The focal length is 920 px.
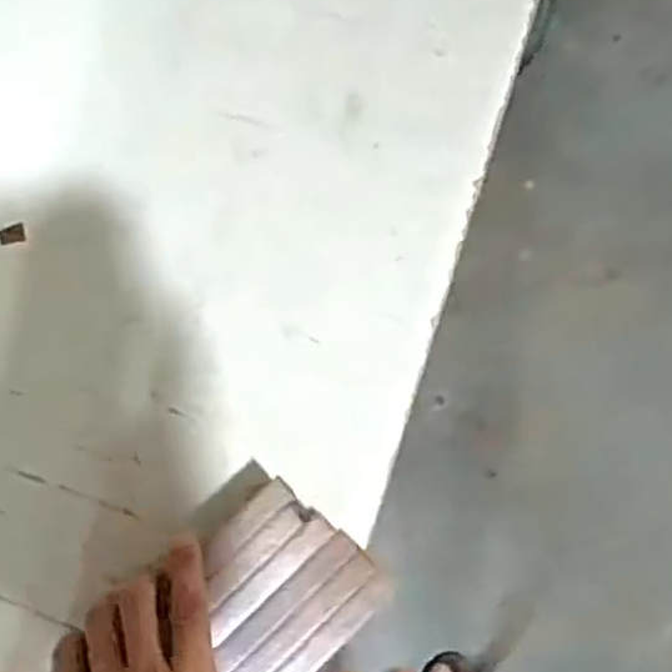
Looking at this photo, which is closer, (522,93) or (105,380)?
(105,380)

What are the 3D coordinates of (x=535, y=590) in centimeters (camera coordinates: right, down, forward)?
(29.7, 38.6, 143.2)

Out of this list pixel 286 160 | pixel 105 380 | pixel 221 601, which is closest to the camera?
pixel 221 601

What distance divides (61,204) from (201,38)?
167 millimetres

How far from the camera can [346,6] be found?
715mm

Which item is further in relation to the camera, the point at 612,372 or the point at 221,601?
the point at 612,372

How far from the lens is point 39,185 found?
2.136ft

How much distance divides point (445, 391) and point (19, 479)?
1.002 m

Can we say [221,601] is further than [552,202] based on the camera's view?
No

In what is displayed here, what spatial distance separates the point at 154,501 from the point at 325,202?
0.241m

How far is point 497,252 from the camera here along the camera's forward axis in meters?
1.555

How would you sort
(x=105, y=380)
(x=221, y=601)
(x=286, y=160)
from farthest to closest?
(x=286, y=160) → (x=105, y=380) → (x=221, y=601)

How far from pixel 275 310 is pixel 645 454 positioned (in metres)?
1.079

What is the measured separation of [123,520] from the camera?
58.5cm

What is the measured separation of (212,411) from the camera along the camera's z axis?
611mm

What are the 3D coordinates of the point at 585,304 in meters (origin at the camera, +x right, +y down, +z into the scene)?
(0.392, -0.049, 1.540)

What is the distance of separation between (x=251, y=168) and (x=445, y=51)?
17.0 centimetres

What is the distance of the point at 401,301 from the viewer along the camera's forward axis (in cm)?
64.3

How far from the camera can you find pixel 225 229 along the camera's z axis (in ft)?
2.129

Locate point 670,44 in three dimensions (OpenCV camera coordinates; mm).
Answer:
(544, -480, 1631)

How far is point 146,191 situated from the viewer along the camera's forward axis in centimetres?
65.0

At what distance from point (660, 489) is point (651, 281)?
0.335 meters

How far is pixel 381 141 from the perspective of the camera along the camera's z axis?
26.70 inches
